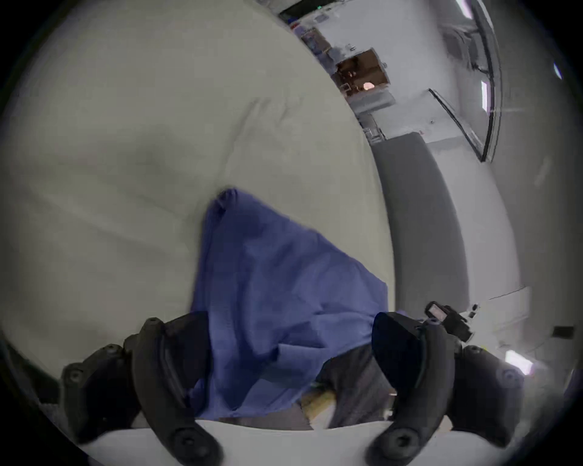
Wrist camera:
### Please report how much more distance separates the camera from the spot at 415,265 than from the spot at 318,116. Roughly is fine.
around 49 centimetres

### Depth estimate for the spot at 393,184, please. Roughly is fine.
around 112 centimetres

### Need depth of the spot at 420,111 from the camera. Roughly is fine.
around 488 centimetres

